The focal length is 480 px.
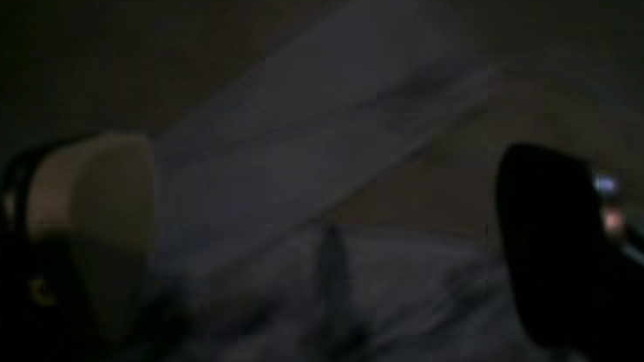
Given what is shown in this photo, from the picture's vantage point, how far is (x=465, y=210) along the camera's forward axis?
25.0 cm

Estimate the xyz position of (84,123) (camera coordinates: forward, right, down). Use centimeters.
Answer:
(20.7, -10.3, -2.5)

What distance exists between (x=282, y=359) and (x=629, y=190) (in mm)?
219

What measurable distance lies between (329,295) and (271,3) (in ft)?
0.46

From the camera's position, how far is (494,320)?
251 mm

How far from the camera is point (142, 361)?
0.21 m

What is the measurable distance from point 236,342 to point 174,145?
9.5 cm

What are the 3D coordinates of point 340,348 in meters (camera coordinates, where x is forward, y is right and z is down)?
(0.232, 0.009, 0.083)

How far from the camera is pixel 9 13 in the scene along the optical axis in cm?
20.1

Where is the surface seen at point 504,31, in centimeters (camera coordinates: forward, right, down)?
(25.7, 9.7, -7.9)

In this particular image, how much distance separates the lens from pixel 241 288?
0.22 metres

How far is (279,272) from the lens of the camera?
22.4 cm

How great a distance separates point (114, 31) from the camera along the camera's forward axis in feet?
0.69

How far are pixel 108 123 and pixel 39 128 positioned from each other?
1.10 inches

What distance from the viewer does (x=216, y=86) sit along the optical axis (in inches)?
8.70

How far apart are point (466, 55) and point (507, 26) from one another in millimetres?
29

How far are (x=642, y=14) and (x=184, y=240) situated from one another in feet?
0.93

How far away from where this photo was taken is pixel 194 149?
21.8 centimetres
